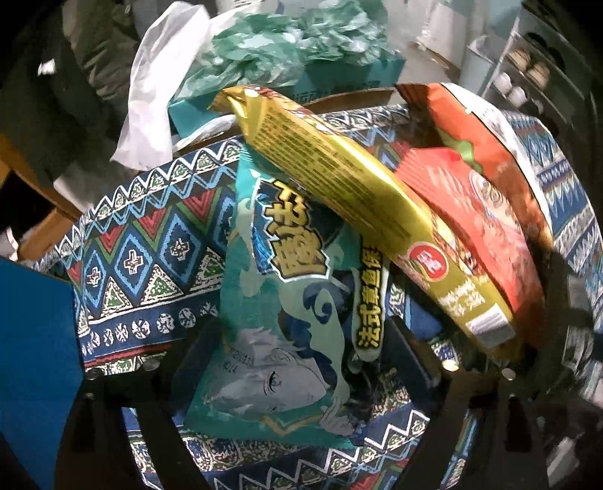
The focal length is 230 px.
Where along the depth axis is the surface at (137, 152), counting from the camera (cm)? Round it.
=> 22
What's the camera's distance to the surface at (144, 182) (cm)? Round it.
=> 13
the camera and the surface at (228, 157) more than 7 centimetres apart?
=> Yes.
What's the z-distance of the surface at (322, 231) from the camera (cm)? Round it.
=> 11
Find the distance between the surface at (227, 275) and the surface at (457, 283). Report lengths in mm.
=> 106
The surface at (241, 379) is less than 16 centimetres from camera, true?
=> Yes.
